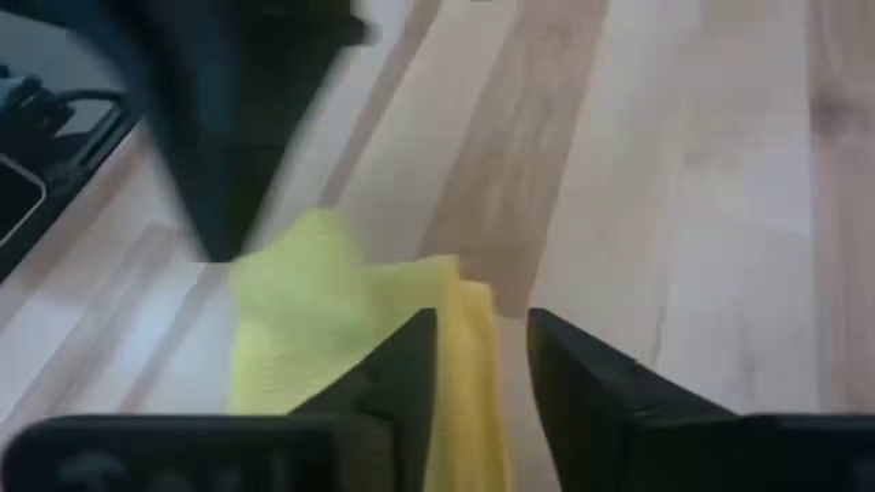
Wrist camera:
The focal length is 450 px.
[request] What's the approach-axis offset to the towel at column 472, row 398 from the fingertips?
[reply] about 1.8 centimeters
[request] how much do we shift the wrist sideways to center the fingers on the small peak at column 321, row 239
[reply] 5.7 centimeters left
[request] What depth would a depth sensor at the camera report for the small peak at column 321, row 239?
[reply] about 17.9 centimeters
[request] you need to point at the towel at column 472, row 398 - up or down in your camera picture?
[reply] down
